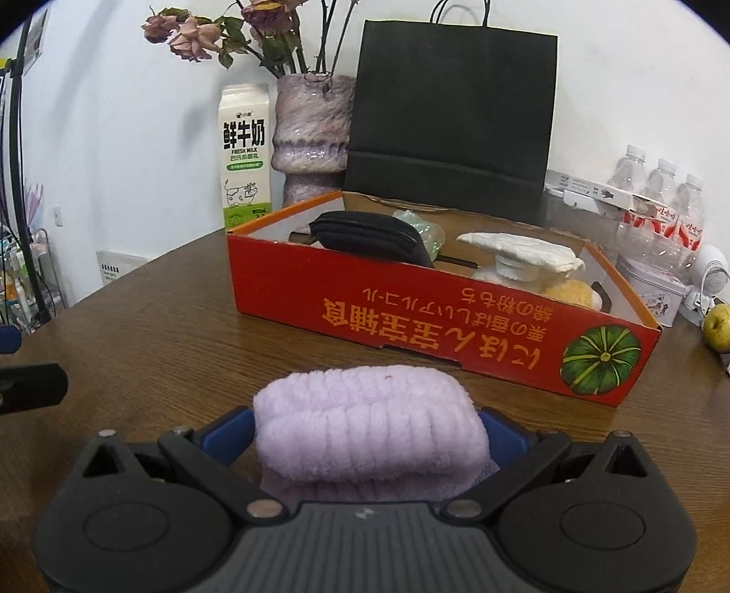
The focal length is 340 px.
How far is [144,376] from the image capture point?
0.201 meters

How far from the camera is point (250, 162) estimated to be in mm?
411

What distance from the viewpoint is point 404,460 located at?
0.109 metres

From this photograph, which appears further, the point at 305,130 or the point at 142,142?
the point at 142,142

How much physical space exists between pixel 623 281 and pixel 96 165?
1.258 metres

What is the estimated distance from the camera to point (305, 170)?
419 millimetres

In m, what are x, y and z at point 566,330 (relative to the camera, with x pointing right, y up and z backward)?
(0.125, -0.001, -0.186)

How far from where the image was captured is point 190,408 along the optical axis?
0.183 meters

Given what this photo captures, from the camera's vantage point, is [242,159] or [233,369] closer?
[233,369]

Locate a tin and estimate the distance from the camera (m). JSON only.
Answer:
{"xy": [652, 292], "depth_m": 0.318}

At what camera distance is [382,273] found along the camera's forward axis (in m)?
0.211

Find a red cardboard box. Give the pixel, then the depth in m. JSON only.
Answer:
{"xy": [410, 314], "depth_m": 0.221}

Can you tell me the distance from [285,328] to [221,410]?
0.095 metres

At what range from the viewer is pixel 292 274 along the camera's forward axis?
236 mm

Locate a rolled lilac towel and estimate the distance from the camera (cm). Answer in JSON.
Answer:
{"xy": [369, 433], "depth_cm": 11.5}

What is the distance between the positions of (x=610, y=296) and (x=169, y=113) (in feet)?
2.878

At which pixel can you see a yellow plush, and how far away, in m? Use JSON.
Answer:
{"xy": [570, 292], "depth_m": 0.232}

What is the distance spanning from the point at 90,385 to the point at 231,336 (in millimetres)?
122

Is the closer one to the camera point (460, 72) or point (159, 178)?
point (460, 72)

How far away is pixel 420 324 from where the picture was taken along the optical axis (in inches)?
8.74

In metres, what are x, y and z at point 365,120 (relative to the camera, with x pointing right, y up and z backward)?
(-0.002, 0.268, -0.377)
